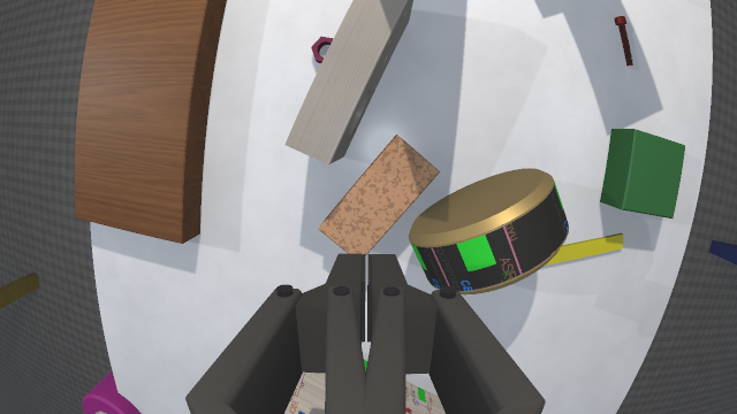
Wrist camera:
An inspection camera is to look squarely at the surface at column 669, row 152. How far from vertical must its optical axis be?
approx. 0 degrees
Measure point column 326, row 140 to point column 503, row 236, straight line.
approx. 9.2 cm
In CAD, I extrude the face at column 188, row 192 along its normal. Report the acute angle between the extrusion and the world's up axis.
approx. 88 degrees
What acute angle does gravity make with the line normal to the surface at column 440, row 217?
approx. 90 degrees
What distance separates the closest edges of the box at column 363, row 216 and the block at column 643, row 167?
approx. 12.7 cm
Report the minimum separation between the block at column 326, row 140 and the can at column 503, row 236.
approx. 5.4 cm
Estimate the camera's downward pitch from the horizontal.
approx. 78 degrees
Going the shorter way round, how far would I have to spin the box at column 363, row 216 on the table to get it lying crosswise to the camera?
approx. 50 degrees
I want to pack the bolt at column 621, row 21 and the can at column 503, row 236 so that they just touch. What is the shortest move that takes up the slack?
approx. 12.1 cm
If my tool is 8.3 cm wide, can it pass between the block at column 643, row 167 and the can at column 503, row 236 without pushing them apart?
nope
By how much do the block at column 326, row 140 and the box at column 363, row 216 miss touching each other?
approx. 1.6 cm
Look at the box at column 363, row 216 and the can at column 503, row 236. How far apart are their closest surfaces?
approx. 0.7 cm
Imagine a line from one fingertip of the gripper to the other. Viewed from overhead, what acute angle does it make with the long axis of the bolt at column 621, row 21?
approx. 79 degrees
